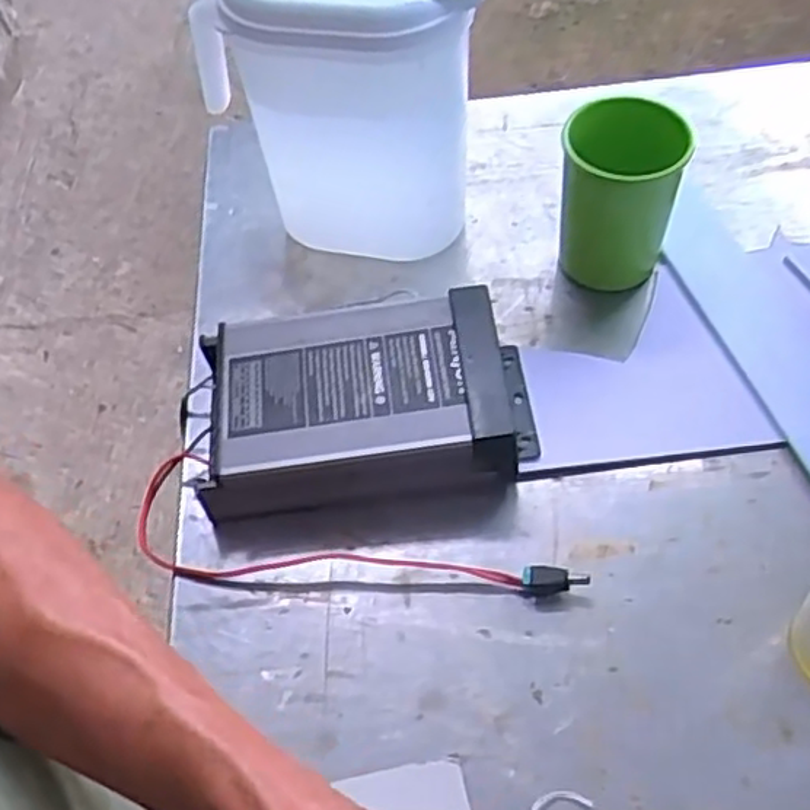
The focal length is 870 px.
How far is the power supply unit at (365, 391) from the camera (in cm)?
50.6
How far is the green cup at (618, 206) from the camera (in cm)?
54.5
